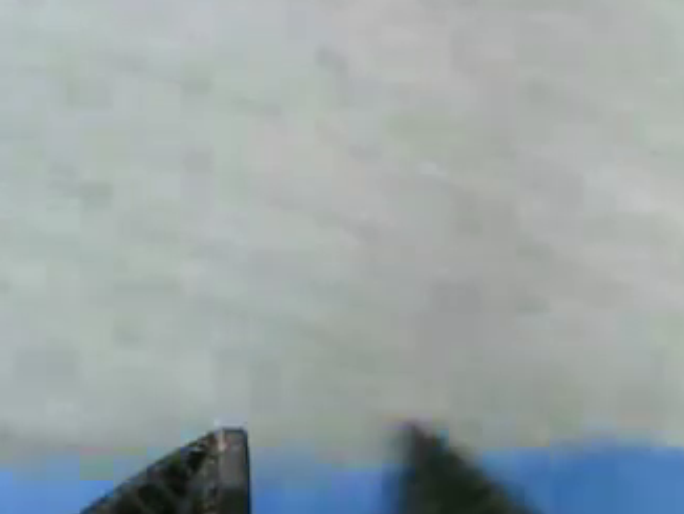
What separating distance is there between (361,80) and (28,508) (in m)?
0.123

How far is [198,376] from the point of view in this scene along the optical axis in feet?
0.670

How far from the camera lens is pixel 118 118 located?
20.7 cm

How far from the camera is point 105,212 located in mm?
202

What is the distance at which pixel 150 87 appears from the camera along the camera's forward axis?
0.211m

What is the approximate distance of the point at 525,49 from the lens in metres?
0.251

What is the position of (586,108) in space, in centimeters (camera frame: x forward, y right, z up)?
(25.6, 6.4, 3.9)

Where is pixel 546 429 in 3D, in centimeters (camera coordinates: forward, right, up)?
(23.6, 5.1, -4.3)

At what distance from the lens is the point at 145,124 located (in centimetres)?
20.9

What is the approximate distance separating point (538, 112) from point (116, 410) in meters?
0.131

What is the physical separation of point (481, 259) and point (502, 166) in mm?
25

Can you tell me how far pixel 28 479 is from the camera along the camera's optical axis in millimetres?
188

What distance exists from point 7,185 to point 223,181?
0.152ft

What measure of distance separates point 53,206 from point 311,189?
59mm

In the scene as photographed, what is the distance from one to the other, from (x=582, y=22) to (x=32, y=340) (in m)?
0.164

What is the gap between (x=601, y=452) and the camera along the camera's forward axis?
0.786 feet

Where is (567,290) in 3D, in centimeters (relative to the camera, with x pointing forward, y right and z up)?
(24.4, 5.8, -0.9)

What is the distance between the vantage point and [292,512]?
206 mm
